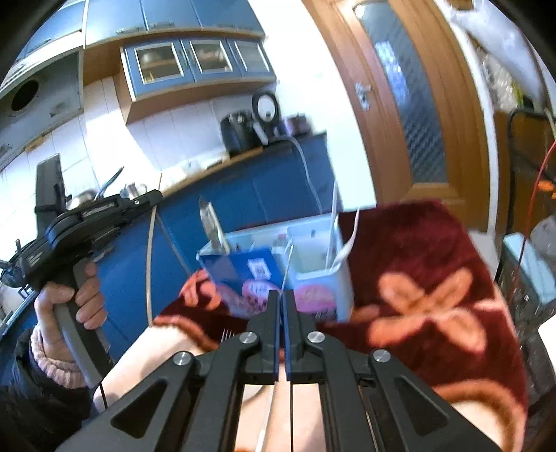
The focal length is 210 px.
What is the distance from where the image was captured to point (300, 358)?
0.236 ft

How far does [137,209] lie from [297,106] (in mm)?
1576

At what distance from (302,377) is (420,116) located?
141.9cm

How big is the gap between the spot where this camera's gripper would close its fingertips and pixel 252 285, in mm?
122

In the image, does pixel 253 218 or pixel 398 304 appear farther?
pixel 253 218

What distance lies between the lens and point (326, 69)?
107.1 centimetres

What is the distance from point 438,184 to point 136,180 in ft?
6.072

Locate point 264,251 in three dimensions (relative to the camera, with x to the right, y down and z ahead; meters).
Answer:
(-0.014, 0.011, 0.215)

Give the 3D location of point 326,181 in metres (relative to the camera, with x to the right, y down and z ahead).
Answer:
(0.344, -0.427, 1.462)

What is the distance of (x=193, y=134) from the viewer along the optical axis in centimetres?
122.5

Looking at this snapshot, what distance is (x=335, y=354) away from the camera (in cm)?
6.7

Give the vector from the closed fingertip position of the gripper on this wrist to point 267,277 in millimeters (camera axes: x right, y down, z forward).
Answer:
(-13, 3, 103)

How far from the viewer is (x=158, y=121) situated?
103.6 cm

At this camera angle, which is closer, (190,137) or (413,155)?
(413,155)

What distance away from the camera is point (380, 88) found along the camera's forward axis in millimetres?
944

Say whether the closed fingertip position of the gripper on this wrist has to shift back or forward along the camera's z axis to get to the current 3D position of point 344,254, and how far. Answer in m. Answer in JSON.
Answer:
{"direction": "forward", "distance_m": 0.079}

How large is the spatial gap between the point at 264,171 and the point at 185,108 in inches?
31.39

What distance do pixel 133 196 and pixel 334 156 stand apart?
1.355 metres

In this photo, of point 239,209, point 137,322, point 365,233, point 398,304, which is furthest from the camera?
point 239,209

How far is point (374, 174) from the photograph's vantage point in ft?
4.292

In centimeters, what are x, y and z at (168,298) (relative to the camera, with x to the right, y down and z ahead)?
(-43.4, 22.5, 73.4)

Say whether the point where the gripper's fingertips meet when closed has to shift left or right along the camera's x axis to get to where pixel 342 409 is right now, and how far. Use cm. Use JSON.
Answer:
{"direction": "right", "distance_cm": 1.7}

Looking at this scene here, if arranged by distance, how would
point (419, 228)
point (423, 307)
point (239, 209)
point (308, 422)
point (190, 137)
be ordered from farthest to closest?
point (190, 137), point (239, 209), point (419, 228), point (423, 307), point (308, 422)

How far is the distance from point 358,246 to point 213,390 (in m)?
0.353

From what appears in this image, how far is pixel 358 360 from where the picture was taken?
6.9 cm

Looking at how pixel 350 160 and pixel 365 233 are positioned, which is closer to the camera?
pixel 365 233

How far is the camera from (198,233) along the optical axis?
2.685 feet
